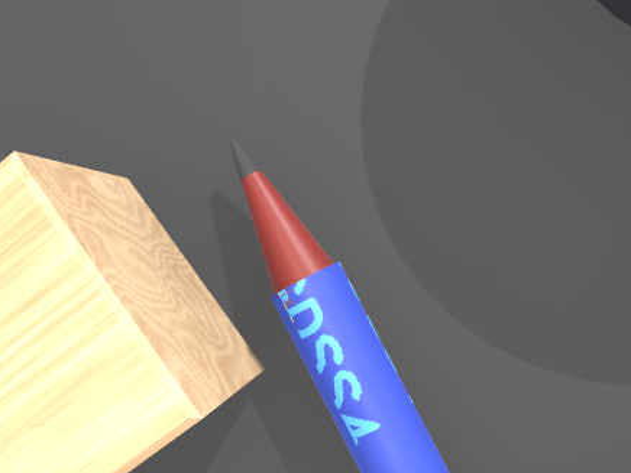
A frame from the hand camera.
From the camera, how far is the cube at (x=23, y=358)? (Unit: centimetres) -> Approx. 12.7cm.
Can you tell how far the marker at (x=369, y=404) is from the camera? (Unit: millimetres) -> Approx. 158mm.
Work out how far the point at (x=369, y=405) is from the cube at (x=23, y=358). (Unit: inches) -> Approx. 2.7in.
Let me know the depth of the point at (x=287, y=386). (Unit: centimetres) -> Approx. 17.7cm.
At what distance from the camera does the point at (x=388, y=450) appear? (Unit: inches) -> Approx. 6.2in.
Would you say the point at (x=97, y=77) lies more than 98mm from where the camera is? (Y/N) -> Y.
